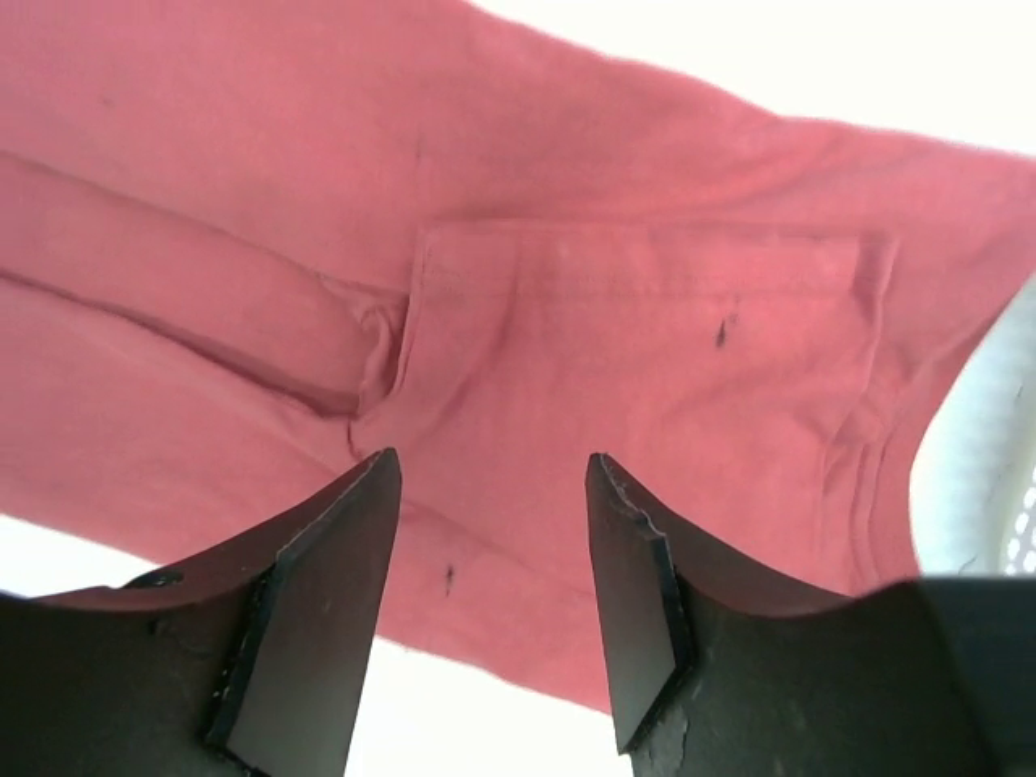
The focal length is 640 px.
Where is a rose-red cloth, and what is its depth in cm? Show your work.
Location: (314, 233)
Opposite edges: (381, 632), (545, 37)
Span in the image = √((545 − 381)² + (632 − 37)²) = 617 px
True span ≈ 24.6 cm
Distance from the camera = focal length × true span ÷ span in the image = 640 × 24.6 ÷ 617 = 25.5 cm
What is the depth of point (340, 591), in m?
0.100
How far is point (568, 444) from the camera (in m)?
0.266
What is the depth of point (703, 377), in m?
0.262
